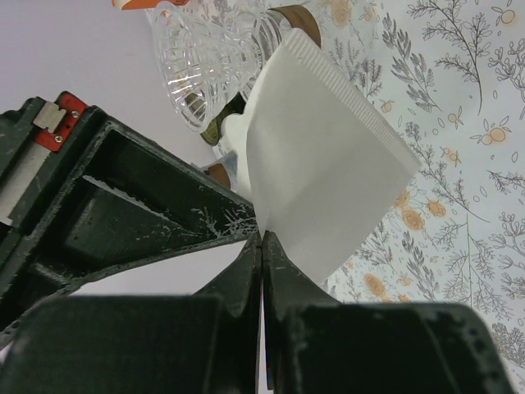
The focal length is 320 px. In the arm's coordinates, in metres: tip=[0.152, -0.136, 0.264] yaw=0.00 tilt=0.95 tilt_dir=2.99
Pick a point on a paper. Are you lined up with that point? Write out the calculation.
Paper: pixel (330, 166)
Going straight down, the gripper lands at: (375, 177)
Error right in the image ≈ -0.012 m
Error up in the image ≈ 0.013 m
Image right, in the arm's axes = (cos(yaw), sin(yaw)) = (cos(0.00), sin(0.00)) = (1.000, 0.000)
Image up, in the arm's axes = (-sin(yaw), cos(yaw)) = (0.000, 1.000)
Move = error right * image right + error up * image up = -0.012 * (1.000, 0.000) + 0.013 * (0.000, 1.000) = (-0.012, 0.013) m
Goal = tip + move = (0.152, -0.136) + (-0.012, 0.013) = (0.140, -0.123) m
Length of the move = sqrt((-0.012)^2 + 0.013^2) = 0.018 m
Lined up (within 0.02 m)? 0.018 < 0.02, so yes
